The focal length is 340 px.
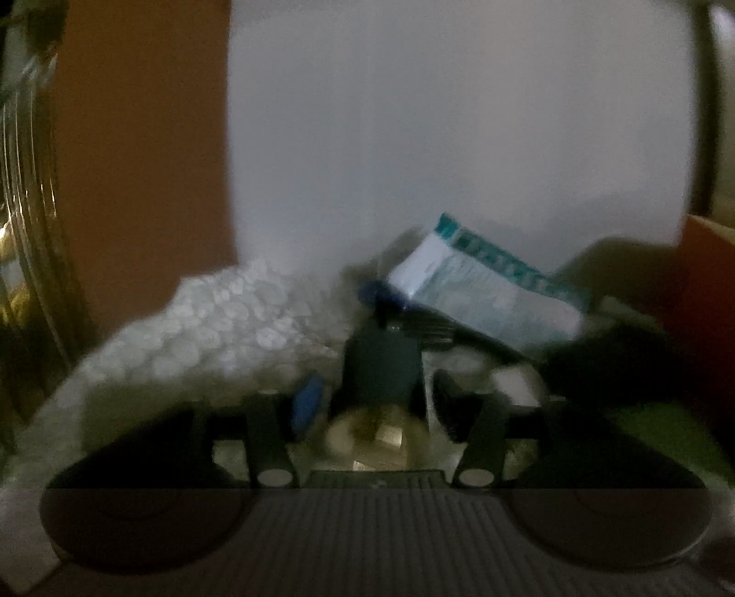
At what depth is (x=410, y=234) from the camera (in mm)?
255

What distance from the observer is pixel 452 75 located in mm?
189

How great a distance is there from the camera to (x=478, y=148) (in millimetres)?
213

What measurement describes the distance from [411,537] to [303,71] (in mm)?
260

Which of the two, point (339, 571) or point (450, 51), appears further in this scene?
point (450, 51)

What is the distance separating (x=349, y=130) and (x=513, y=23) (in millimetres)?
143

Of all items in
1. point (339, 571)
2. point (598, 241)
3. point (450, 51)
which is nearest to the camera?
point (339, 571)

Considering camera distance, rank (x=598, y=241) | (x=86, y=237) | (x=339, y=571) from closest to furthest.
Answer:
(x=339, y=571)
(x=86, y=237)
(x=598, y=241)

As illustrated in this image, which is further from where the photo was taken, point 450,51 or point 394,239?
point 394,239

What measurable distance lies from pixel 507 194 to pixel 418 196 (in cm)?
6.5

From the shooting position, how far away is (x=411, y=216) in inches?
9.74

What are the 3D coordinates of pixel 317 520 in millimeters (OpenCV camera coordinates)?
(-10, 36, 49)

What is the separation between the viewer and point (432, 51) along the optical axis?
0.598ft

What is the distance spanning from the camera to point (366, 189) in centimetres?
23.9

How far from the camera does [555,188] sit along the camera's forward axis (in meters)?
0.22

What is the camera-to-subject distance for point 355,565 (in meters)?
0.04

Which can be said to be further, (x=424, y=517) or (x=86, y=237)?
(x=86, y=237)

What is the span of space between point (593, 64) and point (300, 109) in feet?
0.71

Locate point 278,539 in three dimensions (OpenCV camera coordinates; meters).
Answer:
(-0.016, 0.038, 0.044)

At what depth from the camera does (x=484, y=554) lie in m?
0.04

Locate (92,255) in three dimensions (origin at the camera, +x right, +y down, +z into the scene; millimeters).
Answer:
(-162, -28, 142)

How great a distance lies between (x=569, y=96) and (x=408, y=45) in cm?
11.6

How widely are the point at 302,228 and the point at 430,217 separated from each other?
0.10 metres
